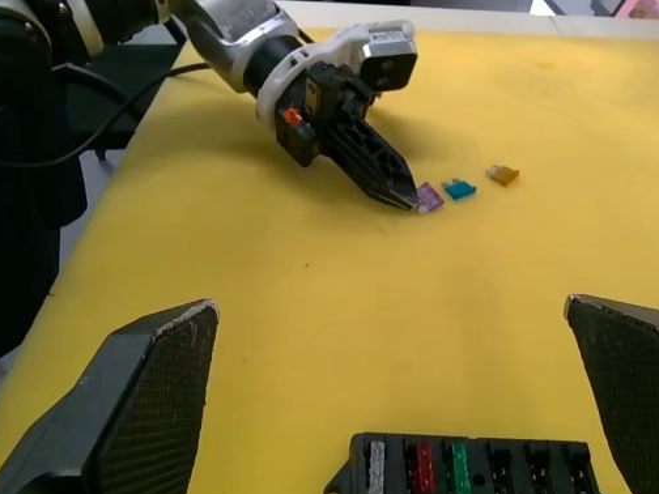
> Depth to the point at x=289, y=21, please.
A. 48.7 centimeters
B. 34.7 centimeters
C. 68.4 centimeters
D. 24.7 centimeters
B
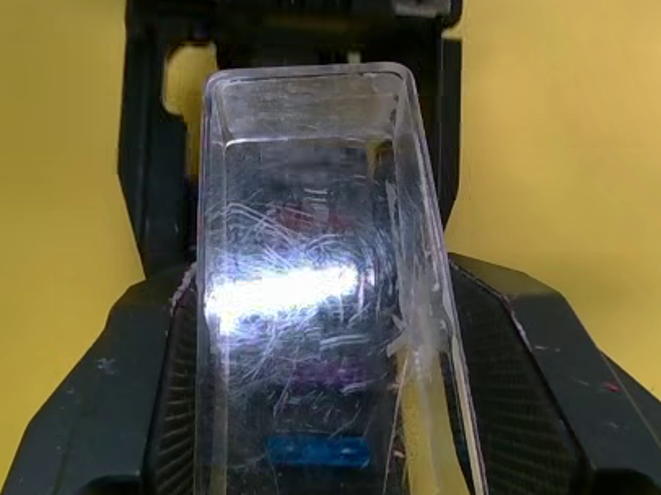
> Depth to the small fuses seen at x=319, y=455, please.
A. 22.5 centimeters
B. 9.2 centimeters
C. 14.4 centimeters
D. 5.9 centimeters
B
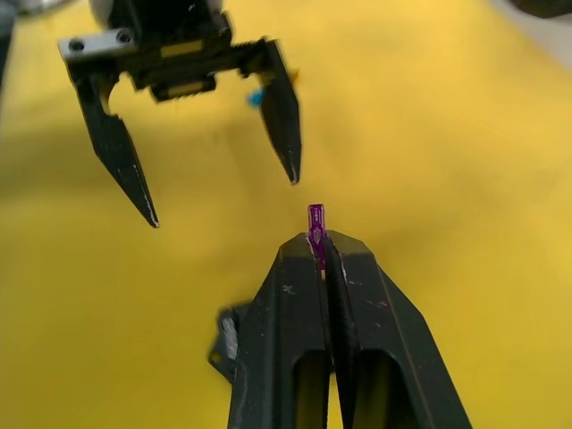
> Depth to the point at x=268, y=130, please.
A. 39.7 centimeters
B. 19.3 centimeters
B
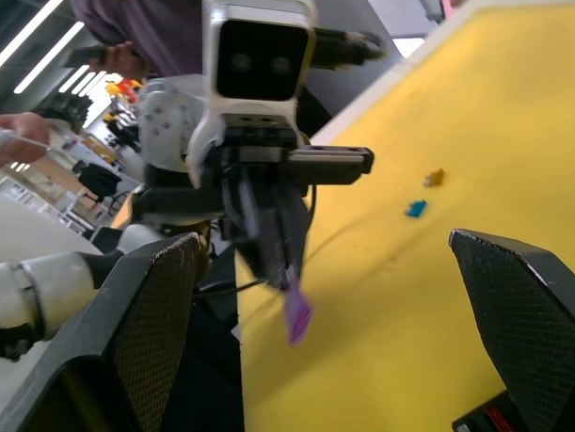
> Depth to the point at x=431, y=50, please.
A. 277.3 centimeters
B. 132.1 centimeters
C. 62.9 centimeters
C
